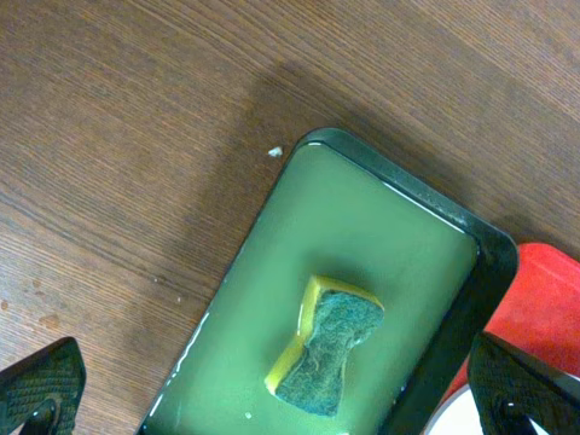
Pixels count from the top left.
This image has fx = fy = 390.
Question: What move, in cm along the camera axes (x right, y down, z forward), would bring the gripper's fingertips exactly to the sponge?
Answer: (4.5, 3.3, 18.4)

